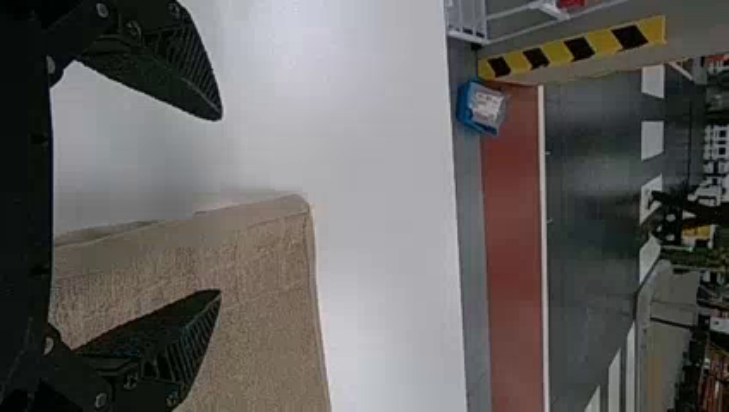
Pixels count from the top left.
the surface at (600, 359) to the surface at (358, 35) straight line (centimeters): 518.0
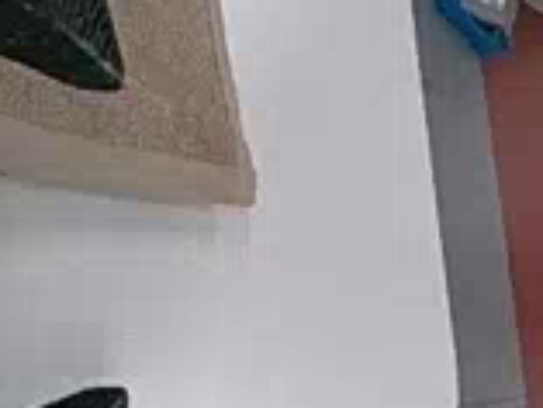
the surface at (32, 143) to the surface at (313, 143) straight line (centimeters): 15.5
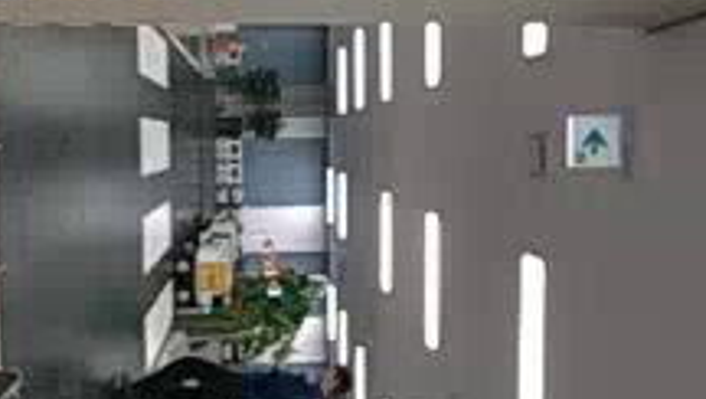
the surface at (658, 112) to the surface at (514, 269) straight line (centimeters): 186.1
